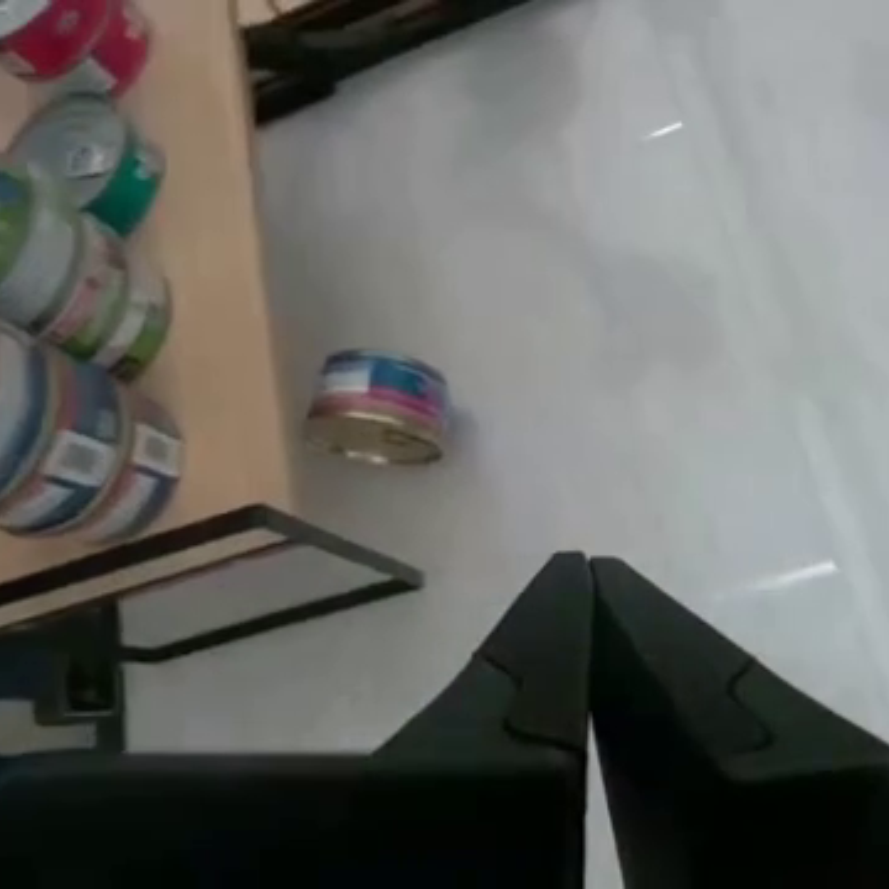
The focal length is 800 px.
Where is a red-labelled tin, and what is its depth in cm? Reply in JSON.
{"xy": [30, 50], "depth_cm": 44.5}
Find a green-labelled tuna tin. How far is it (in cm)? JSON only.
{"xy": [80, 139], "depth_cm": 43.8}
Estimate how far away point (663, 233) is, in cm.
52.3
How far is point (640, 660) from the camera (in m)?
0.079
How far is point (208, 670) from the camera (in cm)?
53.1
